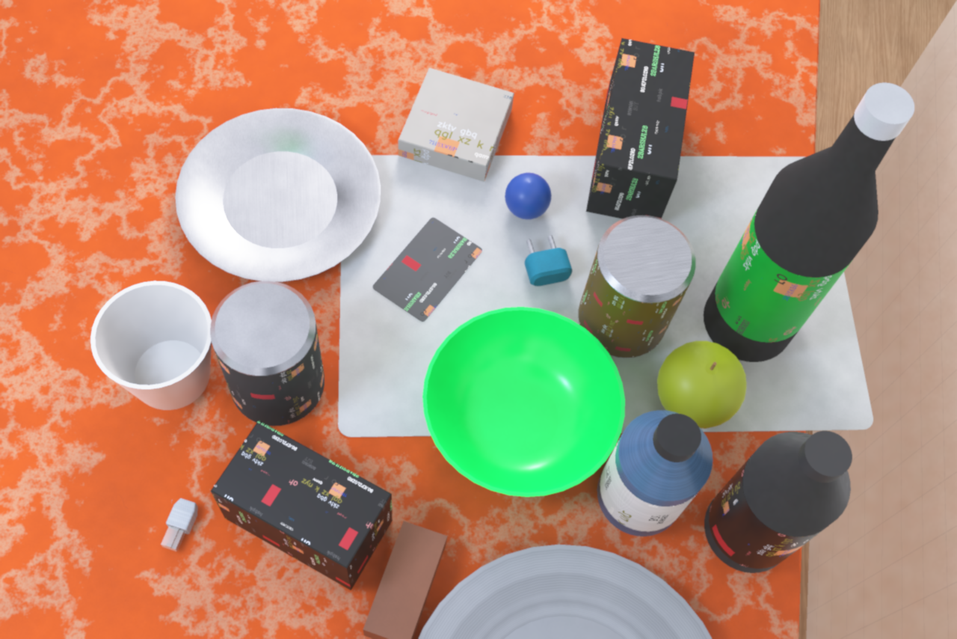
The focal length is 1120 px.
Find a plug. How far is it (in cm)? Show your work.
Location: (547, 265)
Edge pixels: (525, 264), (567, 256)
Span in the image = sqrt((567 - 525)^2 + (264 - 256)^2) = 43 px
Actual span: about 3.6 cm
Depth = focal length * actual span / span in the image = 1120 * 3.6 / 43 = 93.8 cm
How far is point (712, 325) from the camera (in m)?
0.914
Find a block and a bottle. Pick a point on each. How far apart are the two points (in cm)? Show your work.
Block: at (405, 584), depth: about 80.0 cm
Bottle: at (805, 233), depth: about 74.7 cm
Gap in the image plane: about 36.6 cm
Depth gap = 80.0 - 74.7 = 5.3 cm
Distance = sqrt(gap in the image plane^2 + depth gap^2) = sqrt(36.6^2 + 5.3^2) = 37.0 cm
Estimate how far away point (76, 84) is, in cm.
99.6
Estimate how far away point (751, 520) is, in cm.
76.1
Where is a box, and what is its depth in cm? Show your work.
Location: (455, 124)
Edge pixels: (411, 110), (500, 137)
Span in the image = sqrt((500 - 411)^2 + (137 - 110)^2) = 93 px
Actual span: about 8.2 cm
Depth = focal length * actual span / span in the image = 1120 * 8.2 / 93 = 98.8 cm
